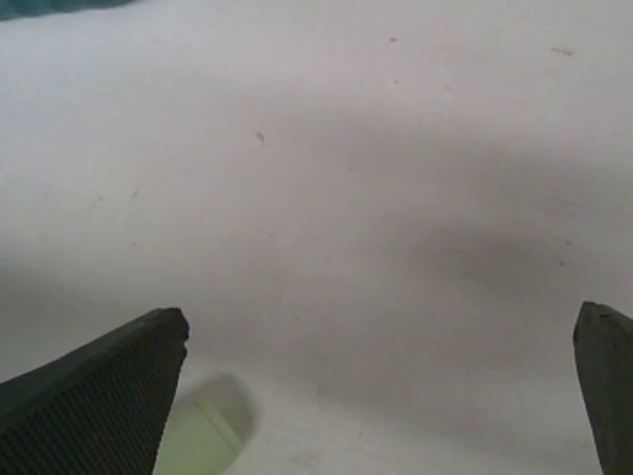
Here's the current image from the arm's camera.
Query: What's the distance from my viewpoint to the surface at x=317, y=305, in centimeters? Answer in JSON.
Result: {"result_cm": 26.3}
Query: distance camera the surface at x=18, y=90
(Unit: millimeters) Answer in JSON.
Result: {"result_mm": 316}
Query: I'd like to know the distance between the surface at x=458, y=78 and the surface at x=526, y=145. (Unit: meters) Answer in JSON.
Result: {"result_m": 0.042}
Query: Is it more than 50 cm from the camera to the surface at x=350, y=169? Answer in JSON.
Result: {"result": false}
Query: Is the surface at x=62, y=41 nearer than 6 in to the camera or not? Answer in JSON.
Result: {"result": false}
